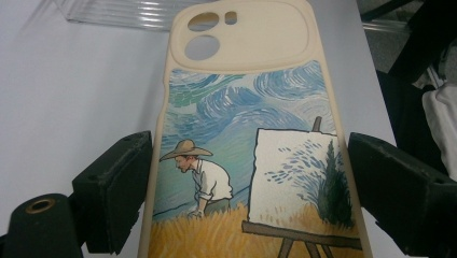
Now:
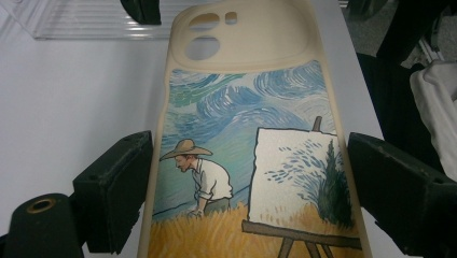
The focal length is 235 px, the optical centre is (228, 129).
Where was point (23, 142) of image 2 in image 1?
[47, 115]
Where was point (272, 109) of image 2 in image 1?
moved
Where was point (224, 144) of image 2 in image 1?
moved
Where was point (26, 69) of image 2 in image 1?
[56, 48]
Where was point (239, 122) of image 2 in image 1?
moved
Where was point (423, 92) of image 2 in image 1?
[435, 111]
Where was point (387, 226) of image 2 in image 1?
on the gripper
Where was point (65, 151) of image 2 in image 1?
[86, 128]
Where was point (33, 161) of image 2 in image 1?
[55, 135]
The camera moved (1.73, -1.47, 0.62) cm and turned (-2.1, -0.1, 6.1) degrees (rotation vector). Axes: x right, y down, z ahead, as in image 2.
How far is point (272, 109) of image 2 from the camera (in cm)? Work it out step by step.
Match in image 1: it moved, so can't triangulate
Depth ~ 8.9 cm
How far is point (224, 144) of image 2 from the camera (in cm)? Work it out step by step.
Match in image 1: it moved, so can't triangulate
Depth ~ 8.3 cm
